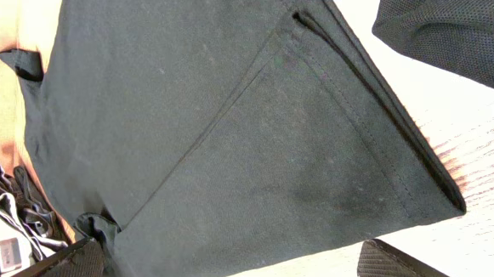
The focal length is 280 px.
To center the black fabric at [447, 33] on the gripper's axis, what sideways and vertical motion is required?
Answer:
right by 0.090 m and up by 0.069 m
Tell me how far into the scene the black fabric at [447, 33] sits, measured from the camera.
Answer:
0.114 m
